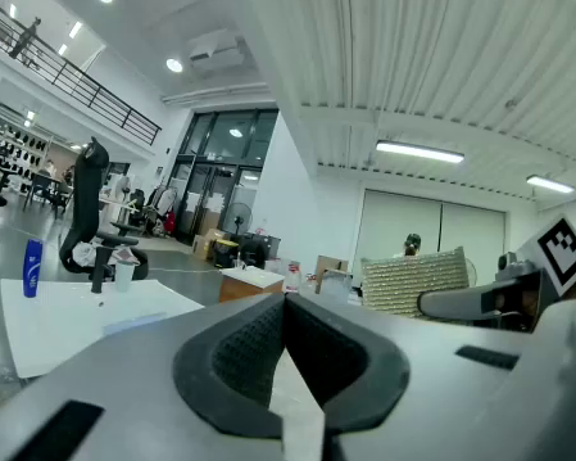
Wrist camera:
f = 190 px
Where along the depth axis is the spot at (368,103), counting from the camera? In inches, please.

~76.7 inches

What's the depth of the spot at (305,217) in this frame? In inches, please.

~159.9 inches

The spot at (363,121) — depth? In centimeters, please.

~212.5 centimeters

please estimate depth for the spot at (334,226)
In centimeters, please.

~397.0 centimeters

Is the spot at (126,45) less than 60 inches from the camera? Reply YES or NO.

NO

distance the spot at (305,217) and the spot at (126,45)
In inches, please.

~266.7 inches

